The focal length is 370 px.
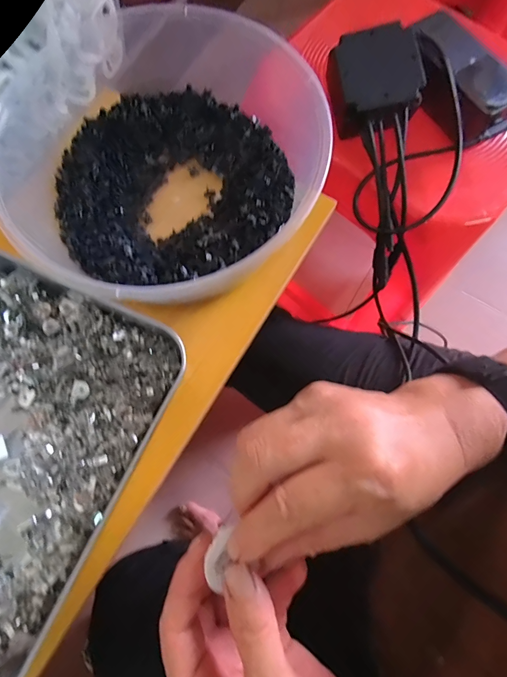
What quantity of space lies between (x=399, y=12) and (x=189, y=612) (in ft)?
2.25

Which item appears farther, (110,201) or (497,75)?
(497,75)

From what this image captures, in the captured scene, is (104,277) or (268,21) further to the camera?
(268,21)

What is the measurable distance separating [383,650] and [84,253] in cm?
34.8

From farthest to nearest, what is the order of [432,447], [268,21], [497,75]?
[268,21] → [497,75] → [432,447]

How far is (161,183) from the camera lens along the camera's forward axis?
328 mm

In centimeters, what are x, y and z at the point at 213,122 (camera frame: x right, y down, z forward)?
(-3.7, -19.6, 33.1)

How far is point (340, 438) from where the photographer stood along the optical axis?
16.3 cm

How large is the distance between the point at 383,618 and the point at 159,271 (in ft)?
0.96

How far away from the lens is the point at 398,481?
6.08 inches

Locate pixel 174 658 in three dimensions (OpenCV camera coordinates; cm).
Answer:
(-3.8, 15.1, 17.5)

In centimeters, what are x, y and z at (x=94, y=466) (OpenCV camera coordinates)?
(-11.4, 9.1, 25.9)

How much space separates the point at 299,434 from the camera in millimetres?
166

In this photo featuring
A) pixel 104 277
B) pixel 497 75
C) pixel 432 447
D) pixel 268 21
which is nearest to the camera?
pixel 432 447

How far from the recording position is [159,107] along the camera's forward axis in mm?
329

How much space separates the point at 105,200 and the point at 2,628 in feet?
1.05

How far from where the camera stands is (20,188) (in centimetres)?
33.1

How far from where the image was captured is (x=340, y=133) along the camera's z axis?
15.75 inches

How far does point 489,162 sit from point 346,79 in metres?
0.17

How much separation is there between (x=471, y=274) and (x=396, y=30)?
1072 millimetres

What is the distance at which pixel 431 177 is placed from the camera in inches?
15.00

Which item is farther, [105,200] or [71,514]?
[105,200]

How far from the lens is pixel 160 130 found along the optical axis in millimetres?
331
